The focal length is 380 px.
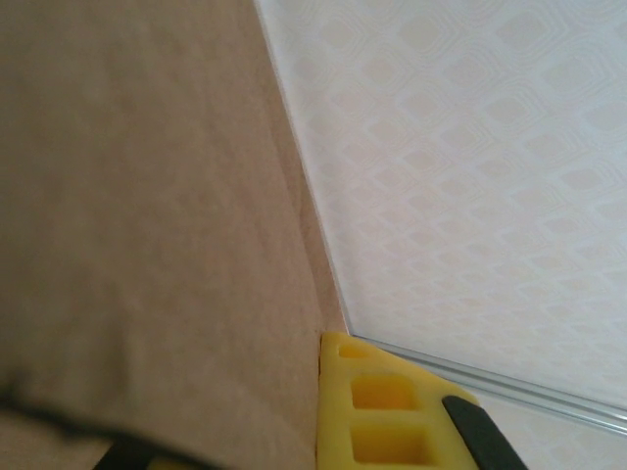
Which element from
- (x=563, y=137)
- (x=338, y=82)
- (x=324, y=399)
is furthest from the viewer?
(x=338, y=82)

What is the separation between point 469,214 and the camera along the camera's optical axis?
1.370 feet

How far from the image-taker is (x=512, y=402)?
0.677 meters

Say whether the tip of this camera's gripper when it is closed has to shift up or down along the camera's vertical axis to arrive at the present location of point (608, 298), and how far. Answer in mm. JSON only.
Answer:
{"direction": "down", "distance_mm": 43}

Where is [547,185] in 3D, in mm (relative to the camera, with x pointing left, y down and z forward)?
(-216, -44, 350)

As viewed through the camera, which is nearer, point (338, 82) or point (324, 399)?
point (324, 399)

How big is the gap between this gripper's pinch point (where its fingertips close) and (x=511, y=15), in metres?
0.279

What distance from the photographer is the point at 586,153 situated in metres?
0.311

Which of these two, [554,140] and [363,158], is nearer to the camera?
[554,140]

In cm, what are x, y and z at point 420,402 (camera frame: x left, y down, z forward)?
(-1.8, 2.8, 6.2)

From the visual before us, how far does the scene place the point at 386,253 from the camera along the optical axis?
540 millimetres

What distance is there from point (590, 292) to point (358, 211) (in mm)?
283

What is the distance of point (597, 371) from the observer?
1.821ft

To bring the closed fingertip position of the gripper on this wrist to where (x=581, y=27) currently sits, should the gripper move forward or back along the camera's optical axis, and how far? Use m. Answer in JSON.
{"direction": "forward", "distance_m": 0.155}

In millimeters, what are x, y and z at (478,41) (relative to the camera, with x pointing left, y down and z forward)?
(-123, -142, 281)

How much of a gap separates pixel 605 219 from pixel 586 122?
11.1 centimetres

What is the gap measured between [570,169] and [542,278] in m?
0.169

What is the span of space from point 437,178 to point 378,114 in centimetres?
9.3

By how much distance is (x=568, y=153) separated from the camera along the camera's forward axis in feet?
1.042

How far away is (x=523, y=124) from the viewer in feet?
1.034

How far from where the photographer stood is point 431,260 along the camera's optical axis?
511 mm

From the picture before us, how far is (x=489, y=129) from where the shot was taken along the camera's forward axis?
331mm

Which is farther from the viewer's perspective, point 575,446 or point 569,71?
point 575,446

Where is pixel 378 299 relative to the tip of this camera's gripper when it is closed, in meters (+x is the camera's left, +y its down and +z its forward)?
(-0.112, 0.082, 0.558)

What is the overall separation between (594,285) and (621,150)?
7.42 inches

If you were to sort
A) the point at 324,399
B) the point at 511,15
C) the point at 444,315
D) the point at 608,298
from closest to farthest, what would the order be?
the point at 324,399, the point at 511,15, the point at 608,298, the point at 444,315

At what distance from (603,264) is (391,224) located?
0.228m
